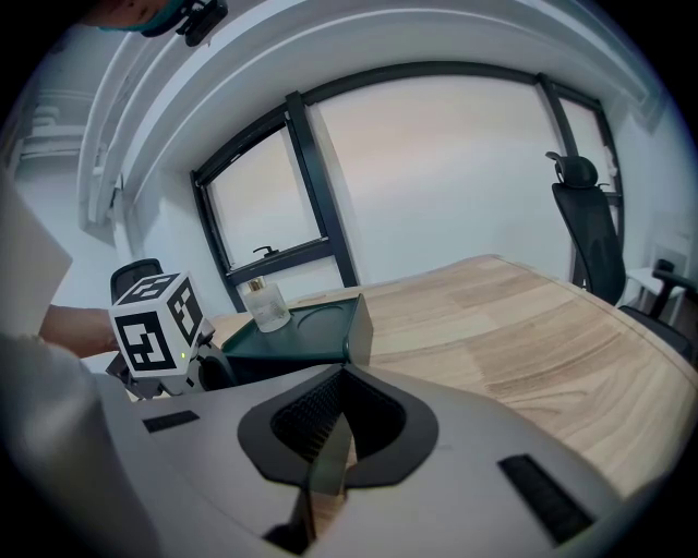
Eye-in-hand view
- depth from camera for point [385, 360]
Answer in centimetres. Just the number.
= 22.6
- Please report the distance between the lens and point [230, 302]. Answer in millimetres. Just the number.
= 1038
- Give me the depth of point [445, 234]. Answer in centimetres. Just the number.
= 75.9
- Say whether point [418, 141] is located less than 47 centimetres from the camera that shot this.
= No.
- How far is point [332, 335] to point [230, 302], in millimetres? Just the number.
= 1164
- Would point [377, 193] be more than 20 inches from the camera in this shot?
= Yes.
